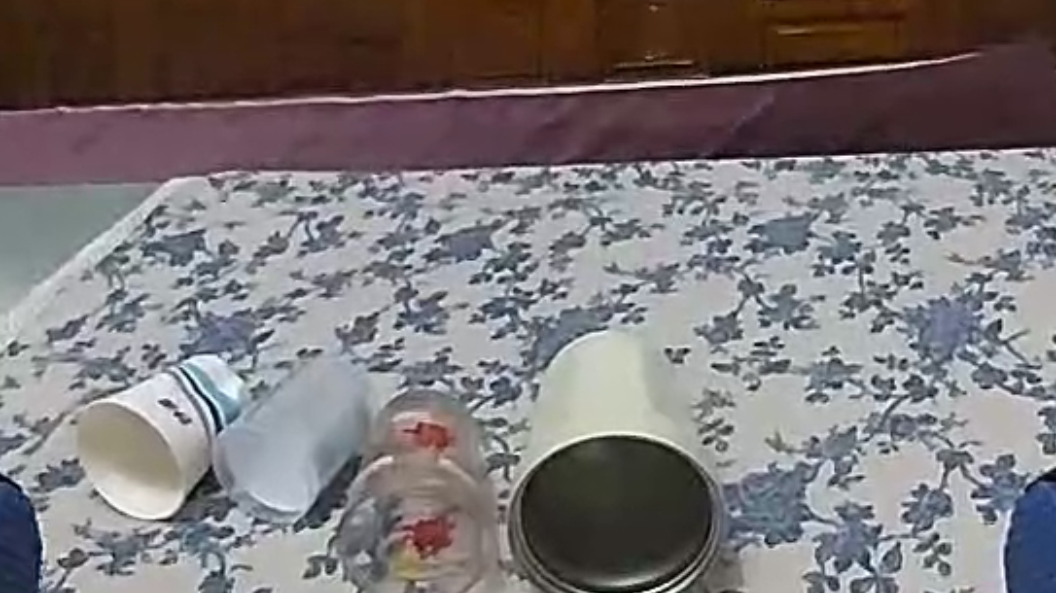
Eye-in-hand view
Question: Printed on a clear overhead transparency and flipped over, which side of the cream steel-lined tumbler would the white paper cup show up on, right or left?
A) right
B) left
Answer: A

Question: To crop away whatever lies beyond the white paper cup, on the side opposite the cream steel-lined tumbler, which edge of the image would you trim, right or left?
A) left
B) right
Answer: A

